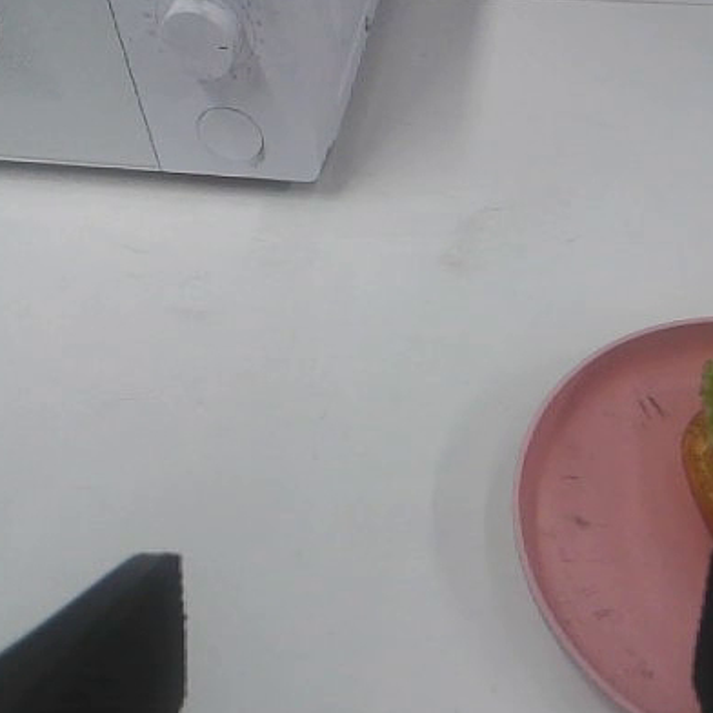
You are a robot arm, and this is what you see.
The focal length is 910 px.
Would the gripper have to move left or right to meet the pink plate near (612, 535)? right
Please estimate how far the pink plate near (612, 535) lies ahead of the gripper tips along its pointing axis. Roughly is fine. 23 cm
